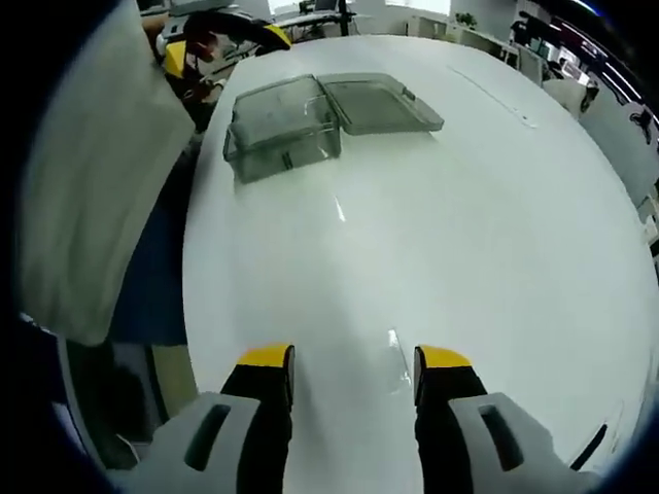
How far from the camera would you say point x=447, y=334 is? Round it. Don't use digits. fourteen centimetres
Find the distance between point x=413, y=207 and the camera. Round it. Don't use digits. nineteen centimetres
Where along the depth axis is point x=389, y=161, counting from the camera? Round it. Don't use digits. twenty-one centimetres
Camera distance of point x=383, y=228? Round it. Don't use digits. eighteen centimetres
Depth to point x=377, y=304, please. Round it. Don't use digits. fifteen centimetres
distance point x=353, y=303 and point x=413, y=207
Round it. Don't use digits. ten centimetres
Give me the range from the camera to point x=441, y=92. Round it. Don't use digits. twenty-nine centimetres
